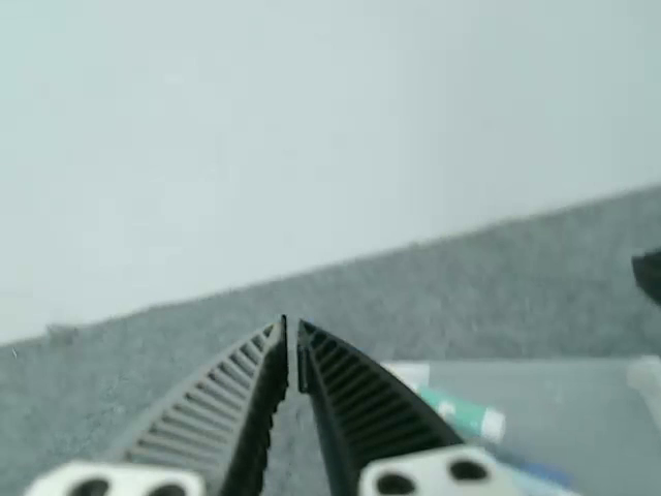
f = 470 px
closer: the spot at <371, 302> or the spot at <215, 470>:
spot at <215, 470>
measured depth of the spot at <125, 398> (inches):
14.7
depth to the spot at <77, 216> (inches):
18.9
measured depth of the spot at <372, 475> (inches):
2.7
